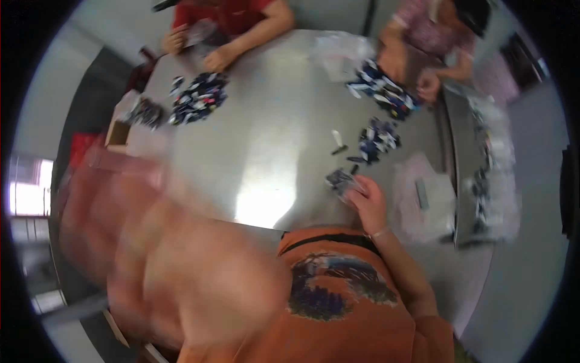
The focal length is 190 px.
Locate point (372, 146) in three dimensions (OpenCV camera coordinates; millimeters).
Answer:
(208, -115, 445)

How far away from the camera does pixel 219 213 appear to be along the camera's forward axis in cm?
86.5

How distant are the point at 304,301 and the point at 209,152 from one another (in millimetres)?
806

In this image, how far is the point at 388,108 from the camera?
44.6 centimetres

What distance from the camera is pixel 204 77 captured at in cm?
50.7

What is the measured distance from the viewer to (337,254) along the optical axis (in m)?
0.314

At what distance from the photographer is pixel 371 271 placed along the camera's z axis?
28.7cm

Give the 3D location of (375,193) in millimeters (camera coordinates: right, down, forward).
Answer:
(165, 6, 346)

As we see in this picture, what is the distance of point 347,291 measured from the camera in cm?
22.8

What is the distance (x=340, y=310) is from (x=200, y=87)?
0.694m

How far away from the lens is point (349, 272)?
0.931 feet

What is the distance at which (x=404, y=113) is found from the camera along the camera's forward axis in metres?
0.440

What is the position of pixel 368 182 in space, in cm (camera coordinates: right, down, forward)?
(15.5, -1.8, 35.9)

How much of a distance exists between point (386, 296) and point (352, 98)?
52.3 centimetres

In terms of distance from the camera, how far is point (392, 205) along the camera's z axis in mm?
423
